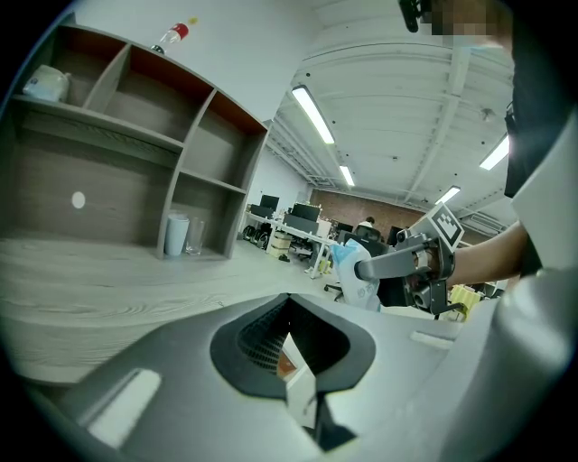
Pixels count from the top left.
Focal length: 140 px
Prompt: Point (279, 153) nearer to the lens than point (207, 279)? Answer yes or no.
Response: No.

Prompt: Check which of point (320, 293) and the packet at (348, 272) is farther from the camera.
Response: Point (320, 293).

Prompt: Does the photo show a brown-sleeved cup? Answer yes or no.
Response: No.

